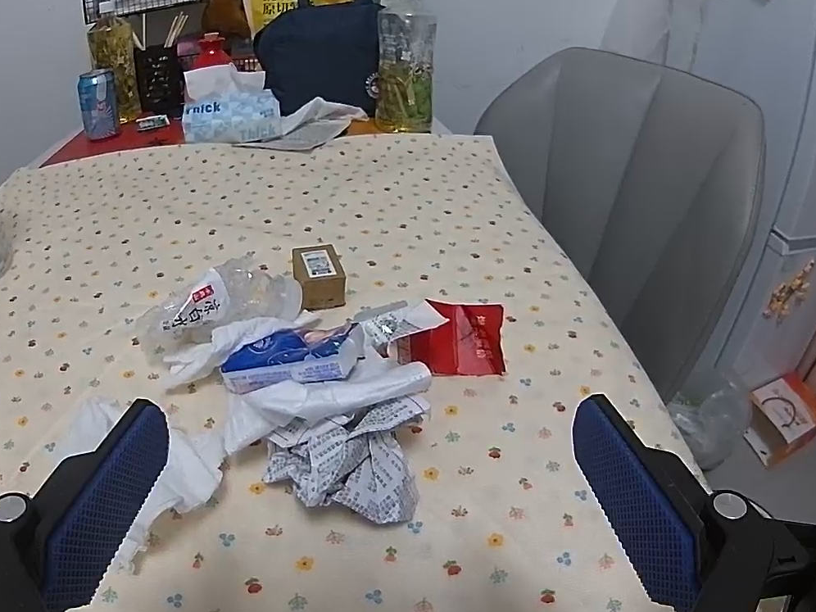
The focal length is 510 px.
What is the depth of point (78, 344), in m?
0.315
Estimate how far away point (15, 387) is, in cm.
27.3
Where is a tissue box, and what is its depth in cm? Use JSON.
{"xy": [283, 355], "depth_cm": 26.6}
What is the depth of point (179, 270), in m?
0.401
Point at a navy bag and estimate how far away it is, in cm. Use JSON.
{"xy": [310, 48], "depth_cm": 72.8}
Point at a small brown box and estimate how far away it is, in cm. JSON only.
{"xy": [319, 274], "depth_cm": 34.8}
